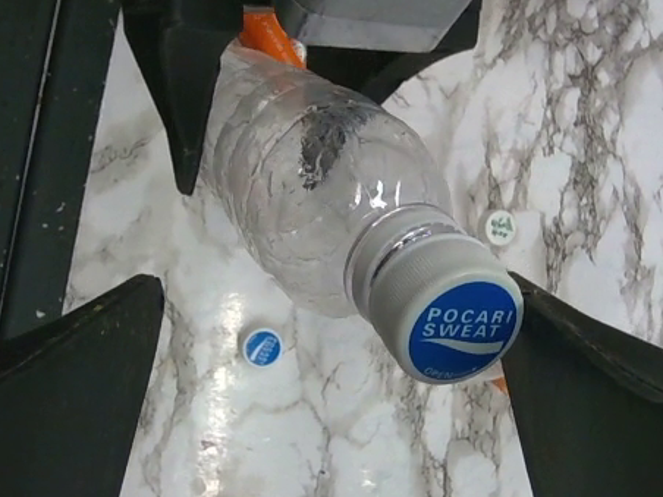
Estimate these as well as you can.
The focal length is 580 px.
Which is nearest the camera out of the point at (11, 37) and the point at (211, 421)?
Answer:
The point at (11, 37).
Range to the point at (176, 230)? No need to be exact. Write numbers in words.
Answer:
Forty centimetres.
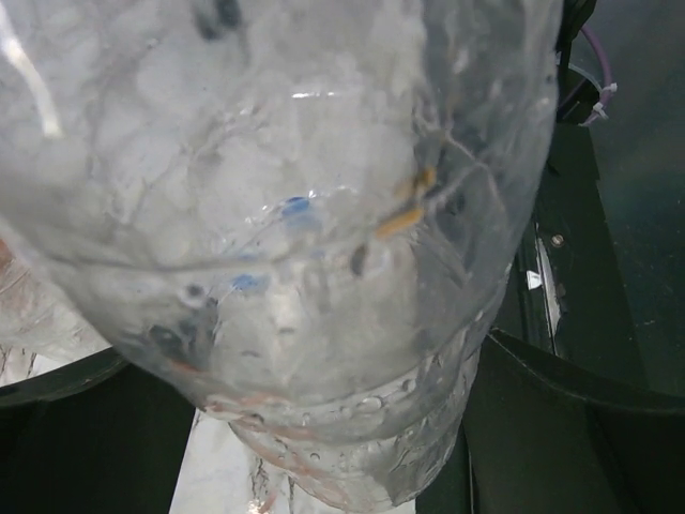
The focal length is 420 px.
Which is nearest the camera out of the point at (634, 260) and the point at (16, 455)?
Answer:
The point at (16, 455).
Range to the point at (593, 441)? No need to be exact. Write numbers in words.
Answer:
Six centimetres.
